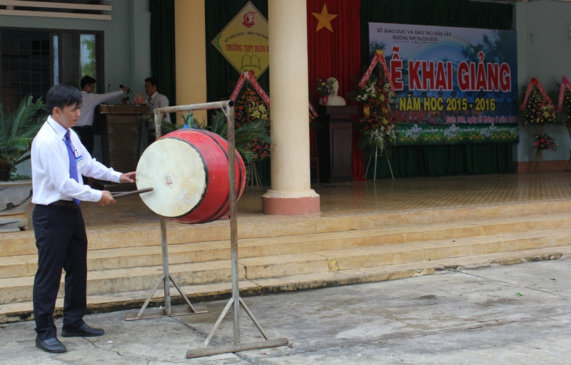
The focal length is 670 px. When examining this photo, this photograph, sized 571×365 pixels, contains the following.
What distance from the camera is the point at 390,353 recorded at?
419 cm

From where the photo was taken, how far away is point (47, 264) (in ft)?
14.3

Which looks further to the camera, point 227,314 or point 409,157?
point 409,157

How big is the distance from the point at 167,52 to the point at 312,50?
9.52ft

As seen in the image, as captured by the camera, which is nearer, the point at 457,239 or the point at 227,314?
the point at 227,314

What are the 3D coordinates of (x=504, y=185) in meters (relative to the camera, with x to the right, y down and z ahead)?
(3.91, 0.06, 11.92)

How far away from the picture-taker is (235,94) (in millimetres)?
11648

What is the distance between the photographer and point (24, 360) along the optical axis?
13.6ft

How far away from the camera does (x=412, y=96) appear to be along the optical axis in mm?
13984

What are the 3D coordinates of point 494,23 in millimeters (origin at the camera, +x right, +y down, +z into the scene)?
(4722, -3580, 15031)

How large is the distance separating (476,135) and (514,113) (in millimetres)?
1238

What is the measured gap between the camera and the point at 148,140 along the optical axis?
37.2 ft

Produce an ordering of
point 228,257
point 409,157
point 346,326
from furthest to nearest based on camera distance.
point 409,157 → point 228,257 → point 346,326

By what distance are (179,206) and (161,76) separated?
7.63 m

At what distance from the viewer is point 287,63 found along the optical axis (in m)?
8.03

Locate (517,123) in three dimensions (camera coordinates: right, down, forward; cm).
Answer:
(531, -135, 1525)

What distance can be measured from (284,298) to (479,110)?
10.2 meters

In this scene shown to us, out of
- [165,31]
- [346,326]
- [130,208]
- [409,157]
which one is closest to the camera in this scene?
[346,326]

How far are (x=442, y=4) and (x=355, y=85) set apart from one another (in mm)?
2953

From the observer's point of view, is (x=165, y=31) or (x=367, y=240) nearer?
(x=367, y=240)

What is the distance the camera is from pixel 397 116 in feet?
45.2

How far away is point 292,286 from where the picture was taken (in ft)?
20.1

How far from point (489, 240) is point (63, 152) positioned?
5.18 meters
